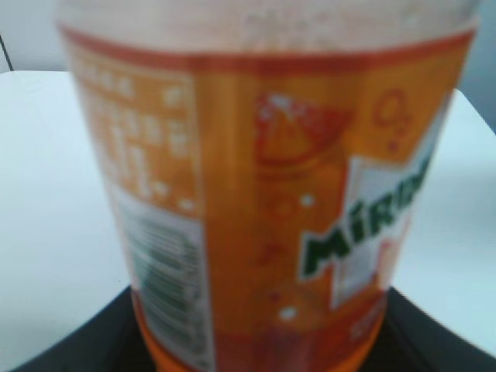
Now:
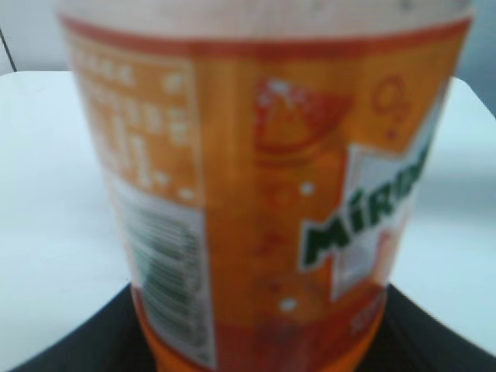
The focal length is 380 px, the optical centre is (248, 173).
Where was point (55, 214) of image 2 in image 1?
[55, 217]
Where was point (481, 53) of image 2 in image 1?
[480, 66]
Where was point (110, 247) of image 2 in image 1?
[110, 251]
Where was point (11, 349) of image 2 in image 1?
[9, 352]
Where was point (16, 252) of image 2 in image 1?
[16, 254]
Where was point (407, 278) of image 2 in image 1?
[407, 287]
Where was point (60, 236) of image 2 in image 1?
[60, 240]
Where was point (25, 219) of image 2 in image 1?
[26, 222]
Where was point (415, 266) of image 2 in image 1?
[415, 275]
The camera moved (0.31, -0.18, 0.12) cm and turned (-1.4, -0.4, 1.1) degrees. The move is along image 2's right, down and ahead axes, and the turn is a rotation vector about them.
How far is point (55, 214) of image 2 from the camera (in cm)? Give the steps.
Same point in image 1: (55, 217)
Lens distortion: small
Corrected for the turn = (55, 217) rotated by (1.4, 0.4, -1.1) degrees = (60, 211)
Shift in x = 60 − 55 = 5 px, too small to triangulate
Estimated depth ≈ 28.2 cm
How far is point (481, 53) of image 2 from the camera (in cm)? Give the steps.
Same point in image 1: (480, 66)
Lens distortion: small
Corrected for the turn = (480, 66) rotated by (1.4, 0.4, -1.1) degrees = (483, 51)
Shift in x = 483 − 481 = 2 px, too small to triangulate
Estimated depth ≈ 46.9 cm
